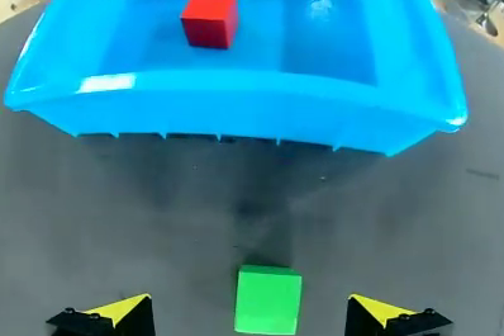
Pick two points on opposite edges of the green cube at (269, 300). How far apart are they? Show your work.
Real span: about 3.0 cm
Edges: (235, 298), (301, 303)
Span in pixels = sqrt((301 - 235)^2 + (303 - 298)^2) = 66 px
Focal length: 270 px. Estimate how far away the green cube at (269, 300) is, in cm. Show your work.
Distance from the camera = focal length * real span / span in pixels = 270 * 3.0 / 66 = 12.3 cm
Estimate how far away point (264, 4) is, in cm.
16.4
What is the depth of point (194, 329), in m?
0.14
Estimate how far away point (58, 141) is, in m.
0.15
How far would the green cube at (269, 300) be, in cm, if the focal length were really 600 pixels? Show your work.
Distance from the camera = focal length * real span / span in pixels = 600 * 3.0 / 66 = 27.3 cm
